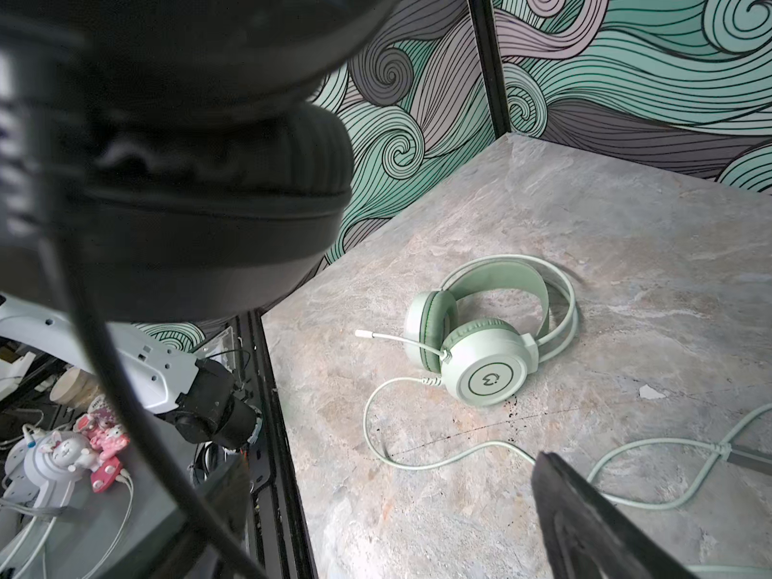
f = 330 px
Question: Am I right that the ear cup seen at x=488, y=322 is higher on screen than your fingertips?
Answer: Yes.

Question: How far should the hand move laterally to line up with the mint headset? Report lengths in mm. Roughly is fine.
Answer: 97 millimeters to the right.

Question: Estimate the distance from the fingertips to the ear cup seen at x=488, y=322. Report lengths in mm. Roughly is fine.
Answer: 292 millimeters.

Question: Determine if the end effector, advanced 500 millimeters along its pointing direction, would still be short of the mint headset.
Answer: No.

